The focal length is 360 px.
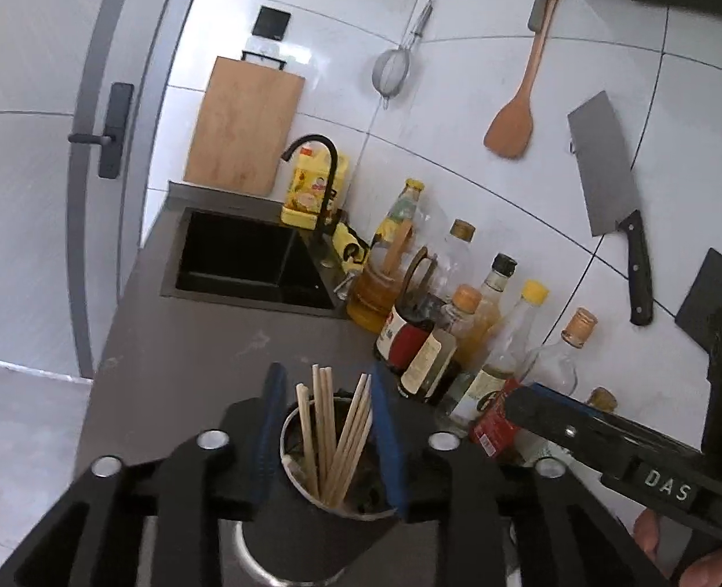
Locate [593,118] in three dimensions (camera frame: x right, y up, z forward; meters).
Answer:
(0.310, 0.222, 0.354)

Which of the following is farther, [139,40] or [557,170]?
[139,40]

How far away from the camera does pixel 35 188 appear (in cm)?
71.6

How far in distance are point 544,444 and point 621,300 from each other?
0.19 meters

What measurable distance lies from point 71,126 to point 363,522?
3.718 feet

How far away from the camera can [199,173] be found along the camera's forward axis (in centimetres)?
87.2

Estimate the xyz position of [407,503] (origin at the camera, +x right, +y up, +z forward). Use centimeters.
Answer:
(1.2, -4.8, 7.1)

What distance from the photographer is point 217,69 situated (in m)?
0.74

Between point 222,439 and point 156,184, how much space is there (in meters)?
1.02

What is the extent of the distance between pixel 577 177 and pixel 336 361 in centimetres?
44.9

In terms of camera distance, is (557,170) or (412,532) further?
(557,170)

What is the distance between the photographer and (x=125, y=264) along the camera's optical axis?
0.96m

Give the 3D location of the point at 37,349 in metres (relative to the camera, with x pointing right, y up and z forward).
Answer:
(-1.280, -0.238, 0.981)

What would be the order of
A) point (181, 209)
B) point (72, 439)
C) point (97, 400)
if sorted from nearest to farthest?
point (97, 400)
point (181, 209)
point (72, 439)

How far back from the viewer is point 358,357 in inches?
22.95

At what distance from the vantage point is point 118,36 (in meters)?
0.60

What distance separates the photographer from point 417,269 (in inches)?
21.91

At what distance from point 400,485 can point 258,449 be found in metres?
0.04

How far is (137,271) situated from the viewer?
21.64 inches

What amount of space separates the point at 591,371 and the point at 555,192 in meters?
0.24

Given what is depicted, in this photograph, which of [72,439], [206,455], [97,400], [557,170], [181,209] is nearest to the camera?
[206,455]

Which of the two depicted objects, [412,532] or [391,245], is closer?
[412,532]

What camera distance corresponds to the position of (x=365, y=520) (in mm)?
171
